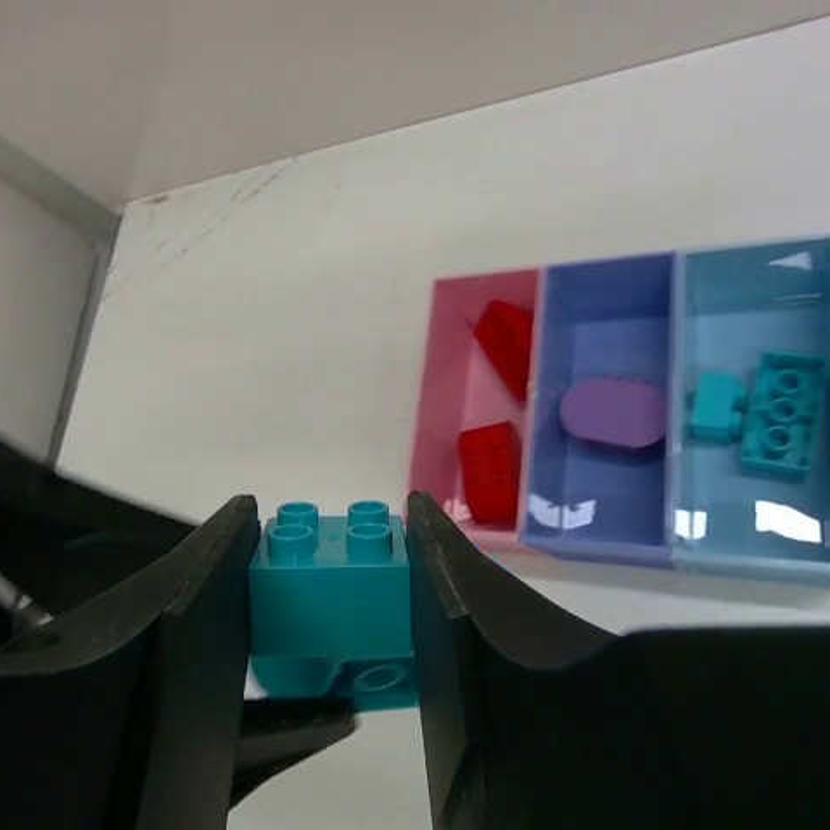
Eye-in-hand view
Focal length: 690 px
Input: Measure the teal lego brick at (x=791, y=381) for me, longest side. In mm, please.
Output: around 68 mm
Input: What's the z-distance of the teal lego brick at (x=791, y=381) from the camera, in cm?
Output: around 37.3 cm
